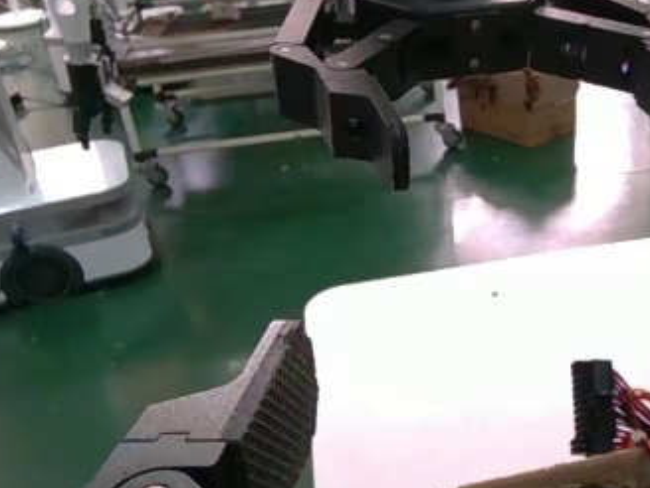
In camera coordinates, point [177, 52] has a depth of 3.1 metres.
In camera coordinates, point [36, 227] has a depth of 2.4 metres.
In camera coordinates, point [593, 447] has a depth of 0.4 metres.
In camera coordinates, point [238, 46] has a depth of 3.1 metres.
